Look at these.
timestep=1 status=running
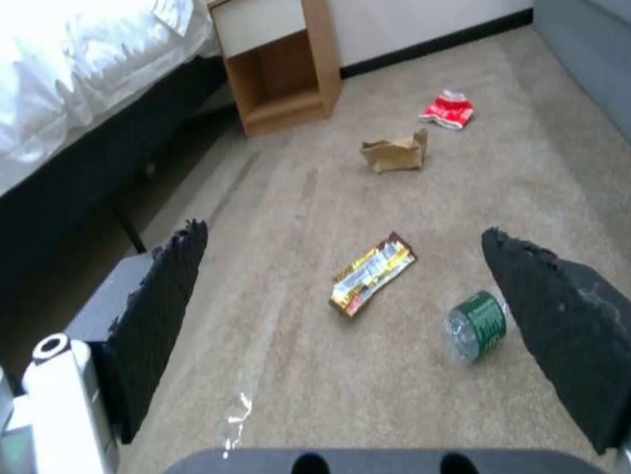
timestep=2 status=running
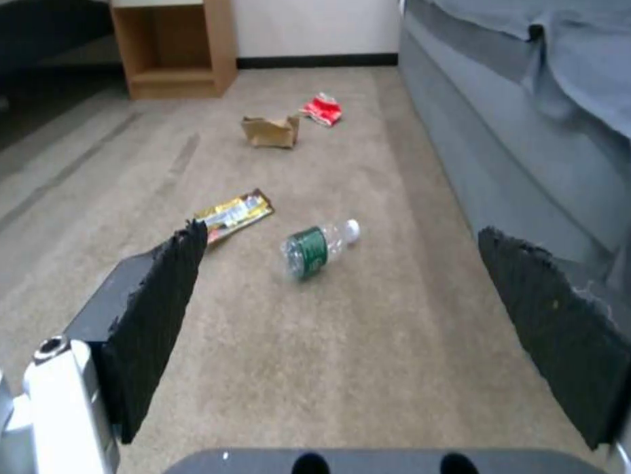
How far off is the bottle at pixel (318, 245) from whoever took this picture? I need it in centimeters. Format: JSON {"result_cm": 59.8}
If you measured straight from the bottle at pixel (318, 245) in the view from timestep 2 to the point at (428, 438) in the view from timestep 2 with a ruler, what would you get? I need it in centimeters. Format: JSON {"result_cm": 29.0}
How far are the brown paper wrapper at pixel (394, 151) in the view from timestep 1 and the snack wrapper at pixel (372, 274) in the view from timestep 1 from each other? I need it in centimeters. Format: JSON {"result_cm": 34.8}
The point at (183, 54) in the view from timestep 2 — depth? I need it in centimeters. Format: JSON {"result_cm": 164.7}
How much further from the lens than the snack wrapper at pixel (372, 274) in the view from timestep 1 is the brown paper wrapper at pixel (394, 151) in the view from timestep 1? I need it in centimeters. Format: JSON {"result_cm": 23.8}
